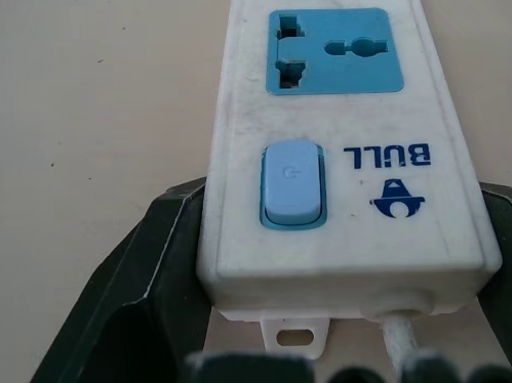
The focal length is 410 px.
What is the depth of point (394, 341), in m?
0.075
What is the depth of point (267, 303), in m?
0.076
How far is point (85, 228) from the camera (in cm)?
11.7
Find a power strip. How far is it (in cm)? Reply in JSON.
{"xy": [345, 212], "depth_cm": 7.5}
